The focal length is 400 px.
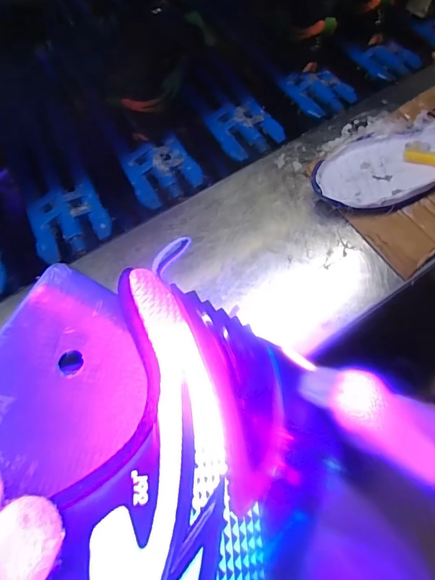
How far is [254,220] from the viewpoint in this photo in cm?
47.8

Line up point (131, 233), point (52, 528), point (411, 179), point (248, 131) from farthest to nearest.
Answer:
1. point (248, 131)
2. point (131, 233)
3. point (411, 179)
4. point (52, 528)

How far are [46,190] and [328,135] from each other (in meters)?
0.411

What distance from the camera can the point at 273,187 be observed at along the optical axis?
48.5 centimetres

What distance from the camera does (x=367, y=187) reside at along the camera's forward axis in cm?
44.6

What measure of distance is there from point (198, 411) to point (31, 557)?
54mm

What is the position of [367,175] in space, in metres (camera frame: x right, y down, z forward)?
(0.185, -0.144, 0.451)

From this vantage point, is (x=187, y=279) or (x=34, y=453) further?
(x=187, y=279)

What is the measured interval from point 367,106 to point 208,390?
0.515m

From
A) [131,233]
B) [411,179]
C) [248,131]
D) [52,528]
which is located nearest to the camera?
[52,528]

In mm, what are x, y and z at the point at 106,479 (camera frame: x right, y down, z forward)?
(-32, 52, 147)

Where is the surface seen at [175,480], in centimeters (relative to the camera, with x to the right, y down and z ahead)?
(-1.1, 5.3, 14.4)

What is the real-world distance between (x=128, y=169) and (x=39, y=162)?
0.485ft

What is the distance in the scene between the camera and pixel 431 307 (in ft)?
3.295

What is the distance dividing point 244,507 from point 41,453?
2.62 inches

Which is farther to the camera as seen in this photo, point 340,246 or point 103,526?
point 340,246

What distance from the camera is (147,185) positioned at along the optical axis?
556 mm

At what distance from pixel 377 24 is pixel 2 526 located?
0.703 meters

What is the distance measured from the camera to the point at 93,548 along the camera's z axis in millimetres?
146

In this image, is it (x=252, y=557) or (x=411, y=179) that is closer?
(x=252, y=557)

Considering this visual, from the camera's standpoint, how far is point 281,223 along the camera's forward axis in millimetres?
470

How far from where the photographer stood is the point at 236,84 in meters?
0.603

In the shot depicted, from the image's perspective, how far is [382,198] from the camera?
0.421m
